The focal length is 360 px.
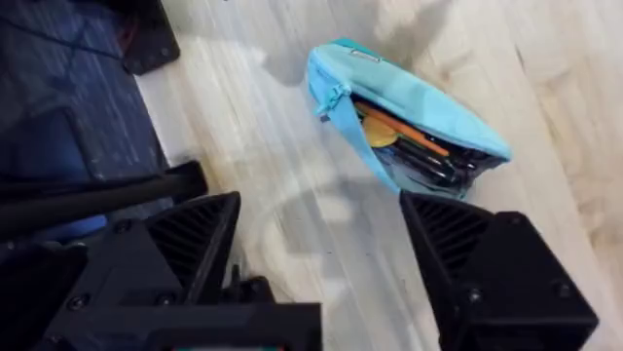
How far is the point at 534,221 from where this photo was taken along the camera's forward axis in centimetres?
41.7

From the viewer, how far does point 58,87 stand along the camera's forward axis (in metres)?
1.40

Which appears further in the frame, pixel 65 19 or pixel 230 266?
pixel 65 19

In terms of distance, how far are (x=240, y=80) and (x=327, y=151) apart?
14.2cm

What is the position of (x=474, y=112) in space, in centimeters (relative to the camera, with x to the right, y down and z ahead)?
(18.6, -6.8, 41.7)

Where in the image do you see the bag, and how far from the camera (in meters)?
[404,97], 0.352 meters

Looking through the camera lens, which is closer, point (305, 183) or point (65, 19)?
point (305, 183)

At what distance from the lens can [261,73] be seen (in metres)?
0.45

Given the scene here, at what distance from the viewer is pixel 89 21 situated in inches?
54.02

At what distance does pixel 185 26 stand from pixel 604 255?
0.57 metres

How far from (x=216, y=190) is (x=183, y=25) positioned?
21.5cm

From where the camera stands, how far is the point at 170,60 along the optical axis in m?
0.45

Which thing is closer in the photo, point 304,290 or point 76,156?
point 304,290

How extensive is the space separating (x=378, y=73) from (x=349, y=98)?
0.05 metres

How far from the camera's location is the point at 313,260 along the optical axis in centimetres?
45.2

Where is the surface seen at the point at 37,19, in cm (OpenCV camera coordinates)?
(-108.7, -59.2, 138.9)

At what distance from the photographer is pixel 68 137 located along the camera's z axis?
1.40 metres

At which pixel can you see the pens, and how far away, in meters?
(408, 132), 0.381 meters

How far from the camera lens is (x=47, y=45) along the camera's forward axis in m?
1.39
